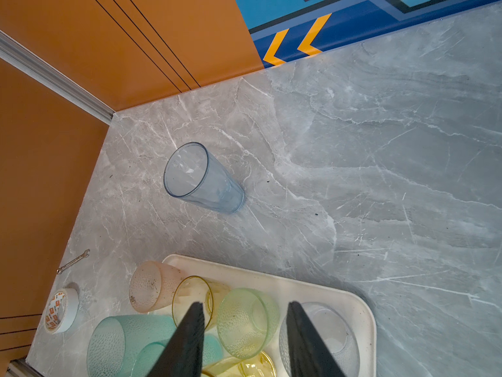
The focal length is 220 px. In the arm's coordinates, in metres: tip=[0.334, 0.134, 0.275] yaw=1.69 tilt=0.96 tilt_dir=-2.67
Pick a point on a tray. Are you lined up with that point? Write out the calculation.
Tray: pixel (285, 289)
Going straight down, the gripper lands at: (326, 295)
Error right in the picture: about -0.059 m
Error up in the picture: about 0.008 m
Picture right, in the arm's axes = (cos(yaw), sin(yaw)) = (cos(1.69), sin(1.69)) = (-0.119, 0.993)
Picture up, in the arm's axes = (-sin(yaw), cos(yaw)) = (-0.993, -0.119)
Move = error right * picture right + error up * picture up = -0.059 * (-0.119, 0.993) + 0.008 * (-0.993, -0.119) = (-0.001, -0.060) m
New position = tip + move = (0.334, 0.134) + (-0.001, -0.060) = (0.333, 0.074) m
Length of the move = sqrt((-0.001)^2 + (-0.060)^2) = 0.060 m
Lined up (within 0.02 m)? 0.060 >= 0.02, so no
